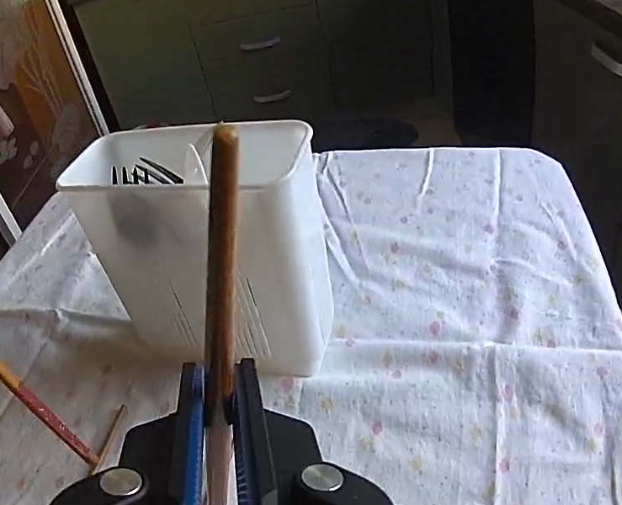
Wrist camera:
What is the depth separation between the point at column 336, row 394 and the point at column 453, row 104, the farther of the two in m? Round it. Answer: 1.4
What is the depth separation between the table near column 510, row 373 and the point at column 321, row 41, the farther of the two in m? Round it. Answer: 1.5
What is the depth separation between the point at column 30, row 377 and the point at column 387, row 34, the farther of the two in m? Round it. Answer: 1.4
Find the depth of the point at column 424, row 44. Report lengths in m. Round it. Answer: 1.8
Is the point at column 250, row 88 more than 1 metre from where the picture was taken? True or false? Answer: true
